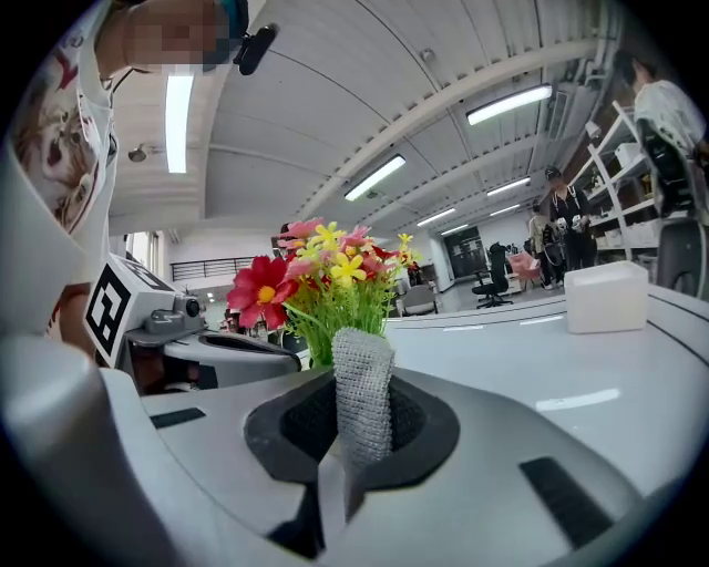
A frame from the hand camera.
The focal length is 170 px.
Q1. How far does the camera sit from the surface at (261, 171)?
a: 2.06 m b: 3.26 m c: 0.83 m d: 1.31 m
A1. a: 2.06 m

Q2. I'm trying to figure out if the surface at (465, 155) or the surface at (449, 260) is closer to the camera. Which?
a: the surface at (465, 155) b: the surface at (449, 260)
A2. a: the surface at (465, 155)

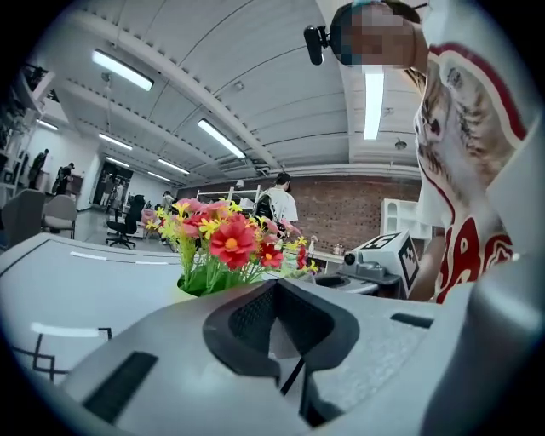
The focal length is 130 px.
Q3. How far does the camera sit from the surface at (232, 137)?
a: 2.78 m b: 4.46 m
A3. a: 2.78 m

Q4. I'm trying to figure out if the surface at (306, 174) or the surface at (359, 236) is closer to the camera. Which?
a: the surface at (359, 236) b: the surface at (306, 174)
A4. a: the surface at (359, 236)

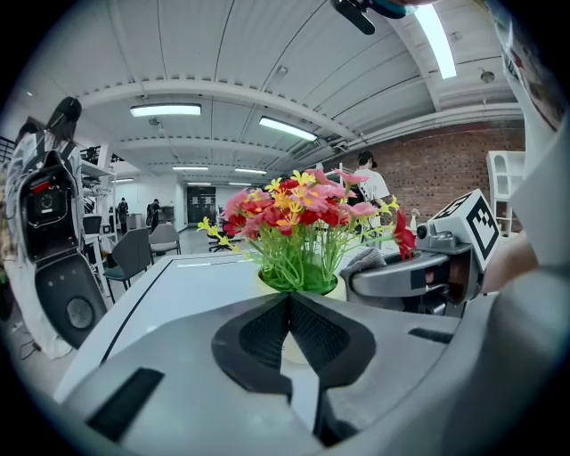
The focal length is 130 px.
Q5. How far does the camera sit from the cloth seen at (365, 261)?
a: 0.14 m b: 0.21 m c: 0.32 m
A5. a: 0.14 m

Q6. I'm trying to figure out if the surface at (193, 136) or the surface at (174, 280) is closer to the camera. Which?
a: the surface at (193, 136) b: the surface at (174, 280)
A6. b: the surface at (174, 280)

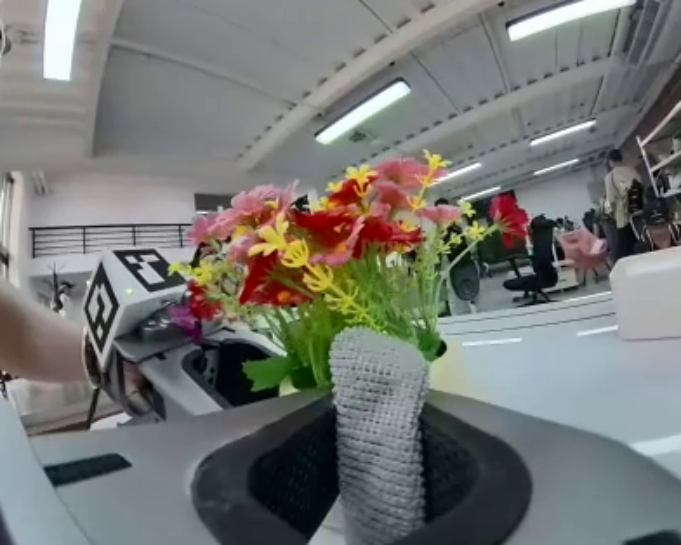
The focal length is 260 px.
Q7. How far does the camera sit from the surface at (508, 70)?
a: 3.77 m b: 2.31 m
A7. b: 2.31 m

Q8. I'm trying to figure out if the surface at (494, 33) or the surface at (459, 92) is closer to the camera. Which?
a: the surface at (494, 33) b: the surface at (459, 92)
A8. a: the surface at (494, 33)

